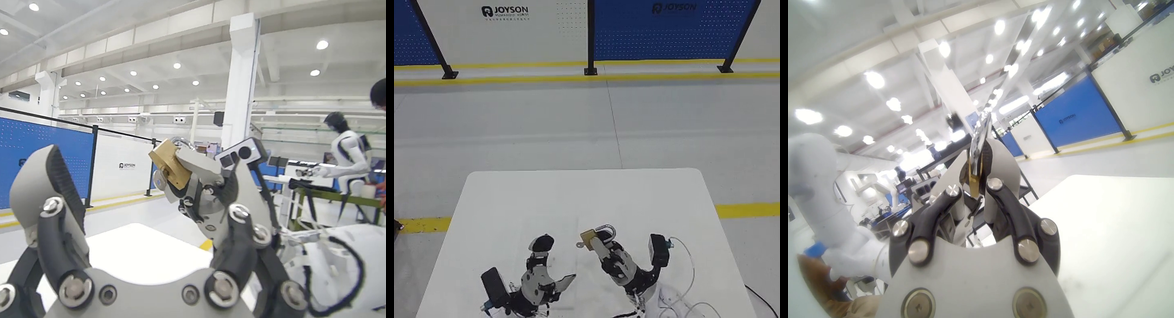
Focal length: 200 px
### How far from the camera would you say pixel (x=161, y=266) is in centimeters? Reply in plain English.
The depth is 53.5 centimeters.

### The lock at (x=171, y=162) from pixel (x=117, y=194), distance in centimeters? Reply in plain English.
Roughly 309.0 centimeters.

### Can you tell me which is farther away, the lock at (x=171, y=162) or pixel (x=97, y=156)? Reply in plain English.
The more distant is pixel (x=97, y=156).

### Of pixel (x=163, y=166) and pixel (x=229, y=162), which one is farther from the camera? Reply in plain English.
Pixel (x=229, y=162), I'd say.

